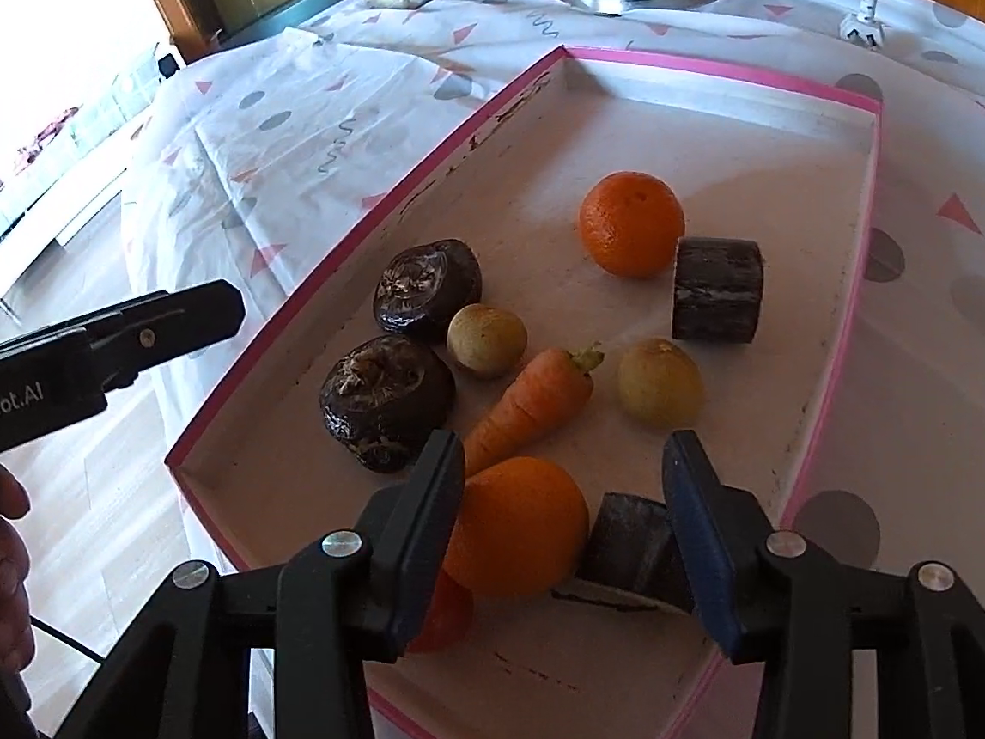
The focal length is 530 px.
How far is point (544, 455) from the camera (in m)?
0.164
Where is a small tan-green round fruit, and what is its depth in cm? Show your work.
Location: (657, 378)
Edge pixels: (660, 338), (660, 429)
Size in pixels = 429 - 338 = 91 px
True size ~ 2.7 cm
Depth = focal length * true size / size in pixels = 530 * 2.7 / 91 = 15.7 cm
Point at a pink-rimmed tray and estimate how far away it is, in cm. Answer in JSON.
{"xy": [556, 704], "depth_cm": 11.5}
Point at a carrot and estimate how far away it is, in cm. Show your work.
Location: (552, 390)
Edge pixels: (507, 388), (550, 431)
Size in pixels = sqrt((550 - 507)**2 + (431 - 388)**2) = 61 px
True size ~ 1.9 cm
Depth = focal length * true size / size in pixels = 530 * 1.9 / 61 = 16.5 cm
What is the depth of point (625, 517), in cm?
11.9
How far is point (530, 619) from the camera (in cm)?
13.2
